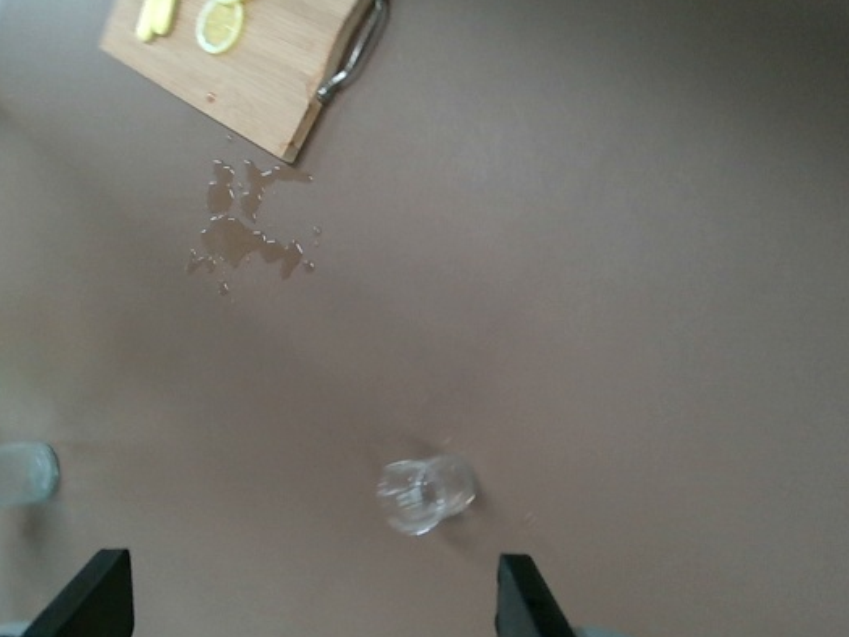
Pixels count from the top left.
the cup near <427, 490> side-to-side offset: right 0.064 metres
the cup near <427, 490> depth estimate: 0.475 metres
